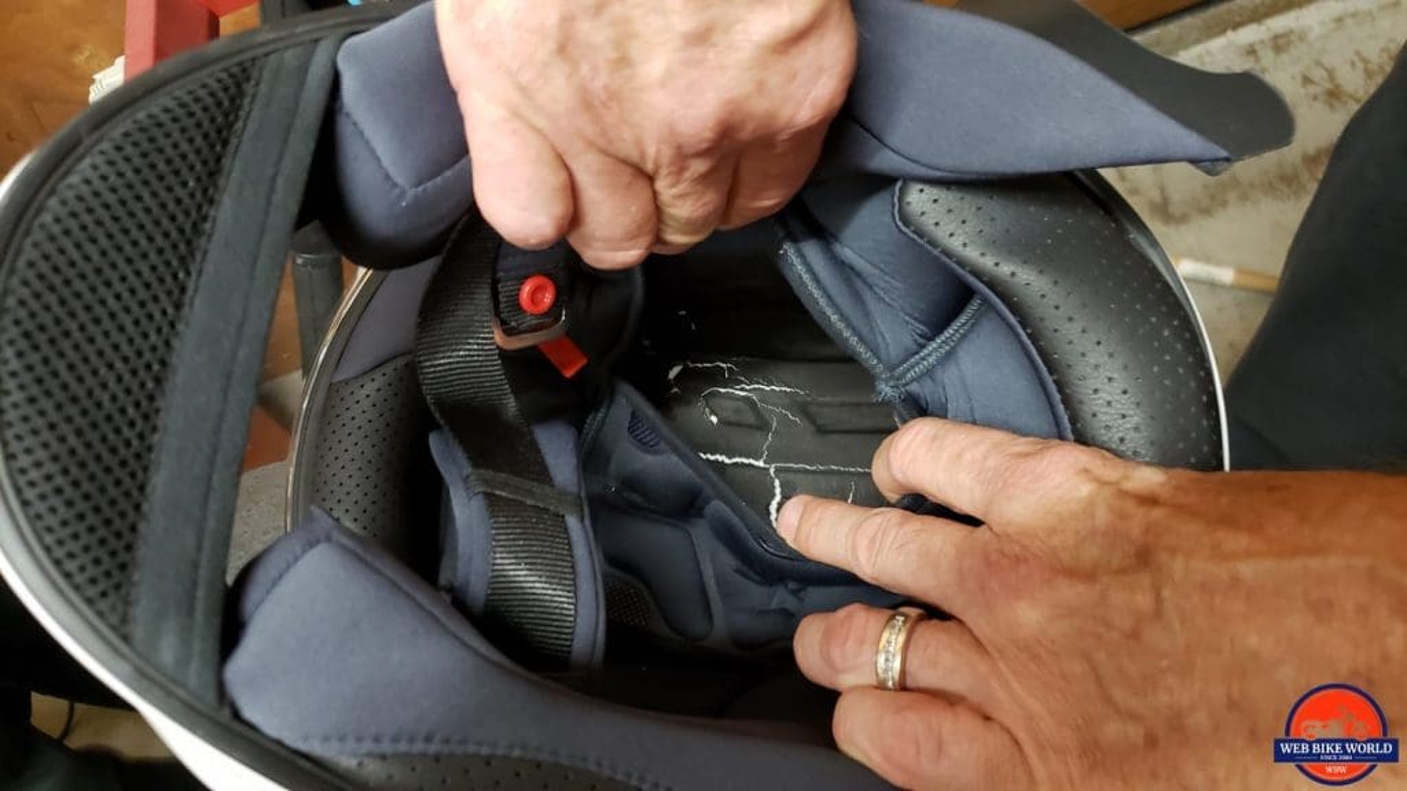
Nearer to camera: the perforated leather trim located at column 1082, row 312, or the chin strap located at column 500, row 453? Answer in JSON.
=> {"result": "perforated leather trim"}
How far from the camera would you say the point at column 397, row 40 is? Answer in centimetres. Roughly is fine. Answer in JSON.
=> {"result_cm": 33}
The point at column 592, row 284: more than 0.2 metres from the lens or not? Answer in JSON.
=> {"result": true}
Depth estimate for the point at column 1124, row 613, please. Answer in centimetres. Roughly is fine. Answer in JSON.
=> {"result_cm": 32}
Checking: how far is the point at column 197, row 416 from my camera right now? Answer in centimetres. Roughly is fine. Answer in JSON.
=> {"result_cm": 29}
